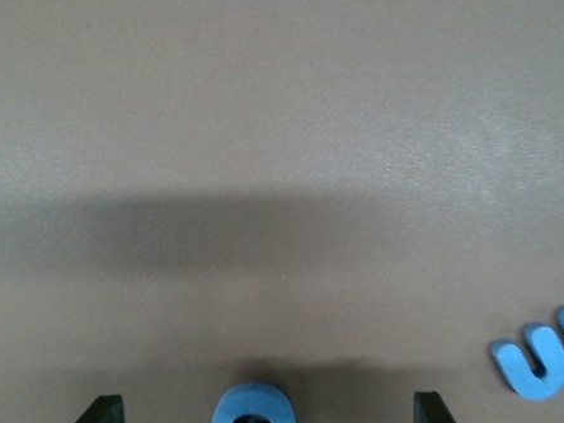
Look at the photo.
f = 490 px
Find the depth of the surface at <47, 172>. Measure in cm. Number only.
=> 19.6
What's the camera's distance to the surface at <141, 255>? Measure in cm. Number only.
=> 19.3
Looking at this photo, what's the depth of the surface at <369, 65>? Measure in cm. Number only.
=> 18.2
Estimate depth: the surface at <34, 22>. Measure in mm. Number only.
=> 195
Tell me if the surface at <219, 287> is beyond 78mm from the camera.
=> Yes.
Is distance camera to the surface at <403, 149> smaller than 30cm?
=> Yes.
